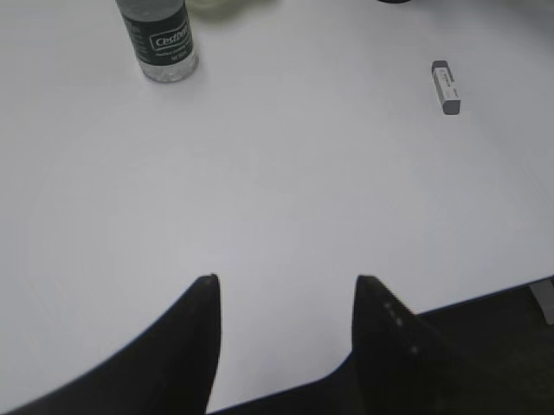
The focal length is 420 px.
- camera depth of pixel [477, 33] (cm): 49
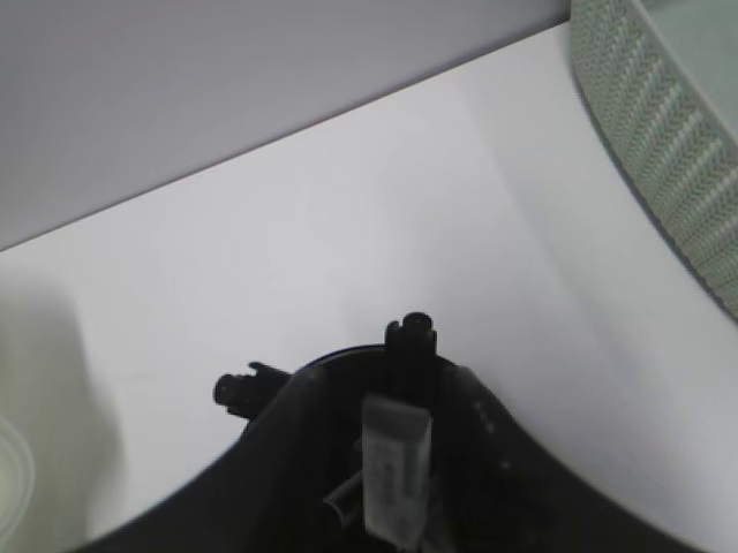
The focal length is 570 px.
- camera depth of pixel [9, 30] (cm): 19
